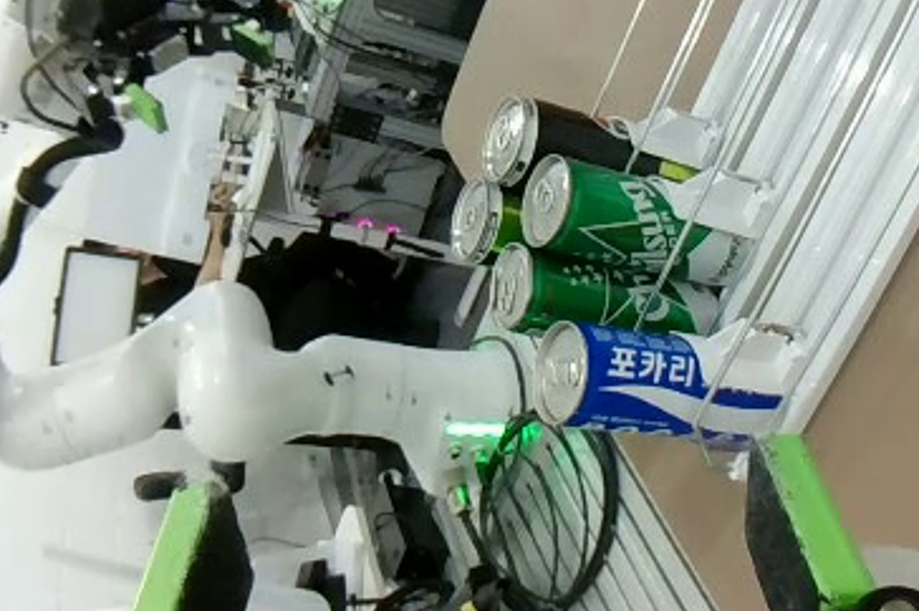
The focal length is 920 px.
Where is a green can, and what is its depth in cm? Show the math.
Pixel: (612, 218)
Opposite edges: (625, 269), (647, 181)
Size in pixels = sqrt((647 - 625)**2 + (269 - 181)**2) = 91 px
True size ~ 5.0 cm
Distance from the camera = focal length * true size / size in pixels = 920 * 5.0 / 91 = 50.5 cm
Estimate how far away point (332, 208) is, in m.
3.422
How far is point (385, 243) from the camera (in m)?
3.125
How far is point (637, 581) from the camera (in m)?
0.818
